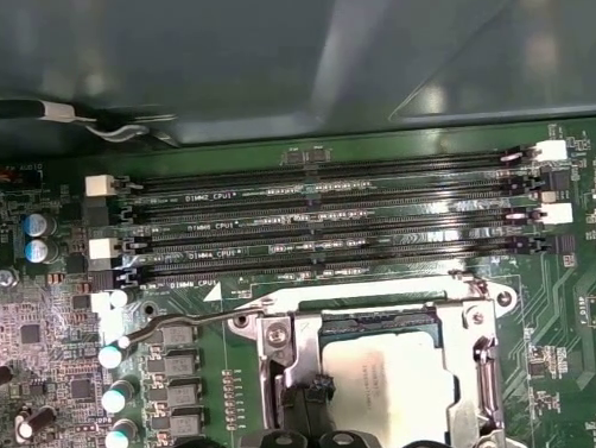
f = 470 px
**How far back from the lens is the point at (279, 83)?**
12 cm

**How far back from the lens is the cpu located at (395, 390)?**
16 cm

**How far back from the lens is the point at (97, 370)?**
16 cm

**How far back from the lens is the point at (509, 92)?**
14 cm

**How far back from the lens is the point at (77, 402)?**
16 cm

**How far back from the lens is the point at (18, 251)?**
16 cm

